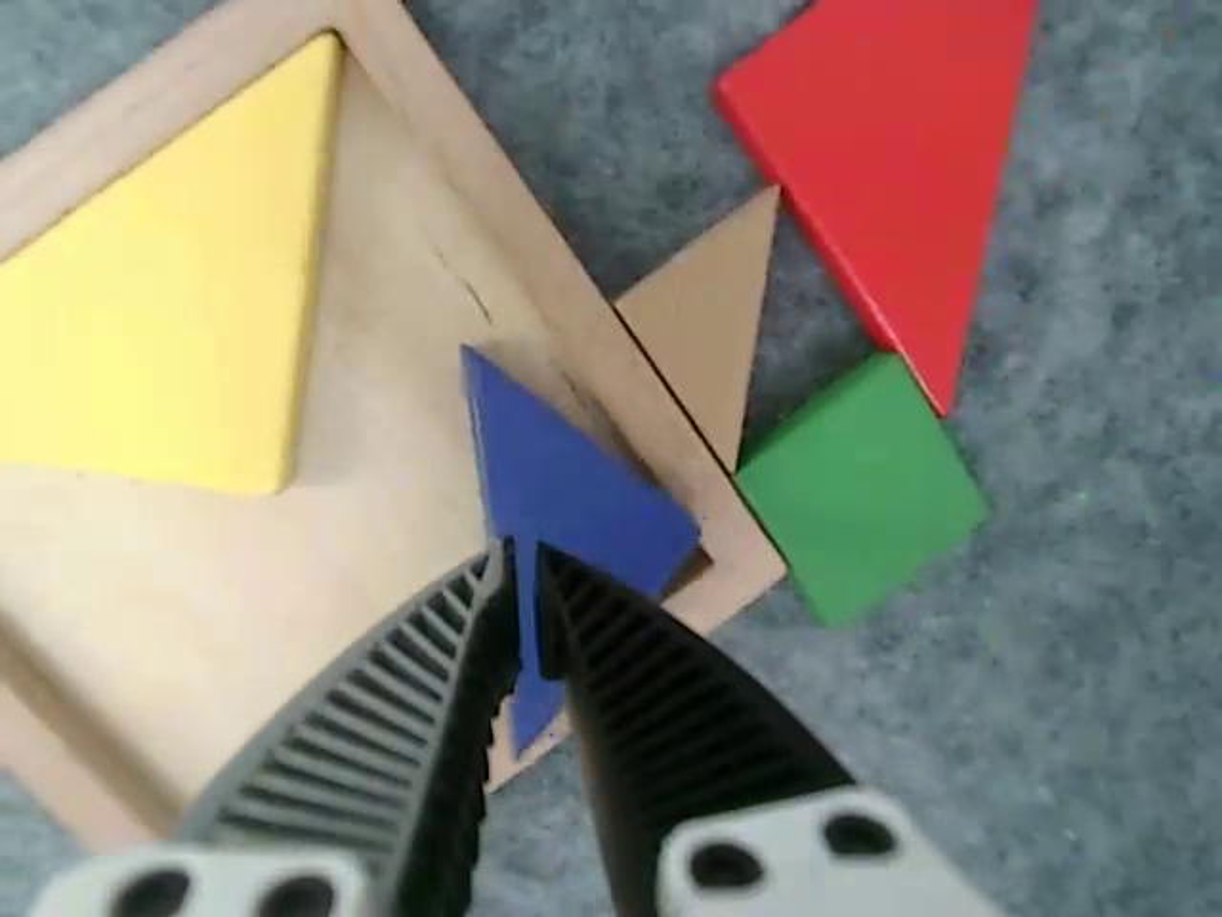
<question>width of the green square @ <860, 488>? Round it.</question>
<answer>It's about 4cm across.</answer>
<question>For the log: distance between the green square @ <860, 488> and the square wooden tray @ <480, 182>? Round it.</question>
<answer>About 8cm apart.</answer>
<question>distance from the tan triangle @ <711, 316> to the red triangle @ <888, 144>? Round it.</question>
<answer>Estimated: 4cm.</answer>
<question>What's the camera depth reading for the green square @ <860, 488>? Round it.</question>
<answer>Estimated at 16cm.</answer>
